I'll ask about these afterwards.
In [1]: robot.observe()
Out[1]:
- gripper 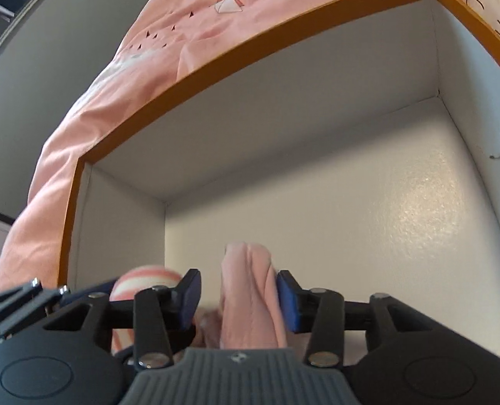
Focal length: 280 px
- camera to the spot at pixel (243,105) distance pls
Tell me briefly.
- About 20.1 cm from the camera.
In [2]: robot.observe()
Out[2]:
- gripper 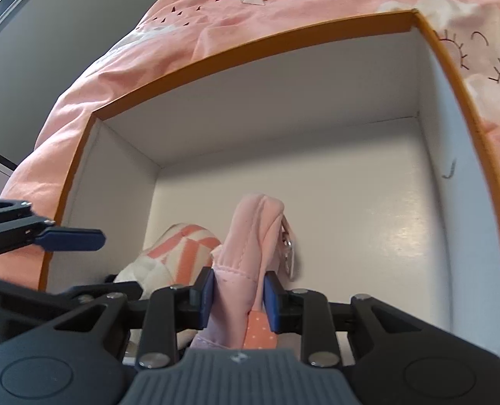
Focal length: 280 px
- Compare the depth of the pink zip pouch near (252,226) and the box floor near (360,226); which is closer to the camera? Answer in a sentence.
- The pink zip pouch is in front.
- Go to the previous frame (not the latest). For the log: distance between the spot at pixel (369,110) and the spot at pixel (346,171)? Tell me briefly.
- Roughly 5.5 cm.
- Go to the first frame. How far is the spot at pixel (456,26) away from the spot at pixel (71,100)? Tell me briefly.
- 145.8 cm
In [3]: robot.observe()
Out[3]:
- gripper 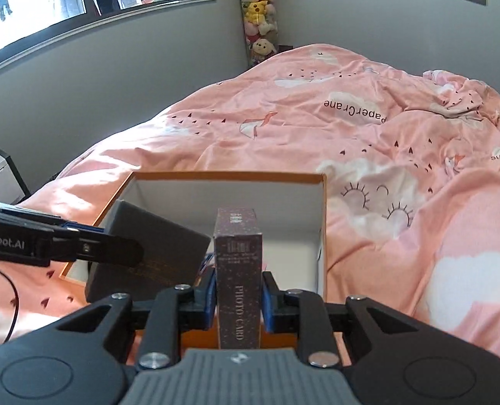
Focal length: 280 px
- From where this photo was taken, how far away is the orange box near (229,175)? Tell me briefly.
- Depth: 40.9 cm.
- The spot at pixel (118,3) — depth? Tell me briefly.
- Looks like 147.2 cm.
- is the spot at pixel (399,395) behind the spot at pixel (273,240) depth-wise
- no
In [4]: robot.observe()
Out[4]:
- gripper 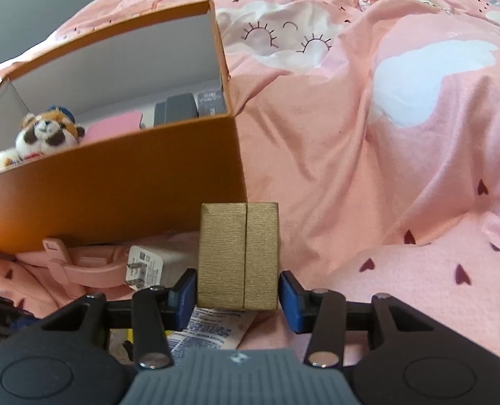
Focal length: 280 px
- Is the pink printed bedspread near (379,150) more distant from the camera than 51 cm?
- no
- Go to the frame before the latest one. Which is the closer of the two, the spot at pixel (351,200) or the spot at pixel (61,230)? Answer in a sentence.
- That's the spot at pixel (61,230).
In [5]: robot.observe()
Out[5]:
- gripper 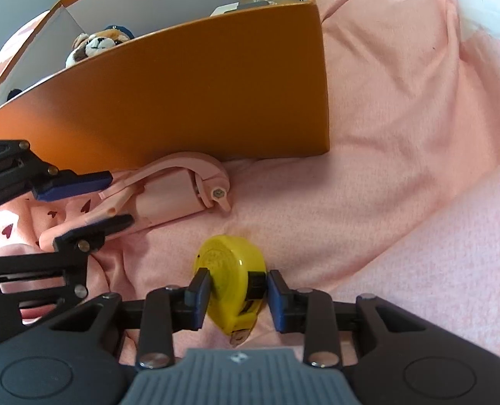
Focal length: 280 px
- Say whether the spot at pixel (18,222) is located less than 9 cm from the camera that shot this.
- no
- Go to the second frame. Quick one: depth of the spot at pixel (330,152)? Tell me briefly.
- Looks like 25.7 cm.
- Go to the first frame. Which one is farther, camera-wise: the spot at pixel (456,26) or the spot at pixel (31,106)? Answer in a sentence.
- The farther one is the spot at pixel (31,106).
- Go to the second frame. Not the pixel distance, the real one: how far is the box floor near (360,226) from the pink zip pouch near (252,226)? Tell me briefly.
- Around 11.8 cm.
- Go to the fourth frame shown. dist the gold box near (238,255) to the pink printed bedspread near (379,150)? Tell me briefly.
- Roughly 17.4 cm.
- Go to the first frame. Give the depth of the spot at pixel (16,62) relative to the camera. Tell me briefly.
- 87.4 cm from the camera.
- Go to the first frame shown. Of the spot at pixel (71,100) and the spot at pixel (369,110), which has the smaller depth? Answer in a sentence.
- That would be the spot at pixel (369,110).
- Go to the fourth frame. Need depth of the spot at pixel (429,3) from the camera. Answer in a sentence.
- It's about 48.7 cm away.
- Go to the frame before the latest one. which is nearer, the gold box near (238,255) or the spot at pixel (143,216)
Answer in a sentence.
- The gold box near (238,255) is the nearer one.
